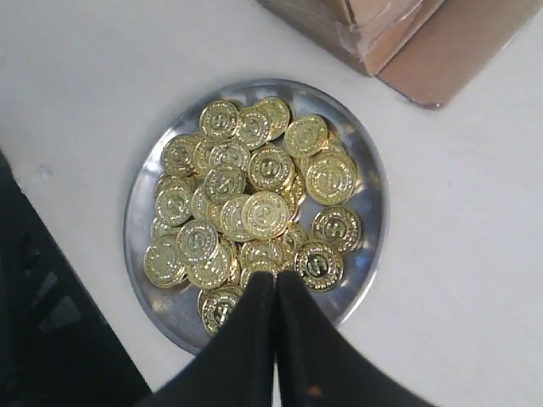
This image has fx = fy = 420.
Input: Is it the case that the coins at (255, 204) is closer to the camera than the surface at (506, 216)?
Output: Nope
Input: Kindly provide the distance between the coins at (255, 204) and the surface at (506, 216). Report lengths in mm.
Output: roughly 157 mm
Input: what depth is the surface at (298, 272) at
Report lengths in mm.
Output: The surface at (298, 272) sits about 280 mm away.
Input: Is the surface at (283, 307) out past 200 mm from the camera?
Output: Nope
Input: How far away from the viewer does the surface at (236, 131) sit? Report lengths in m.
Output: Maybe 0.323 m.
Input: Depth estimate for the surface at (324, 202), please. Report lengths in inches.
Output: 11.3 in.
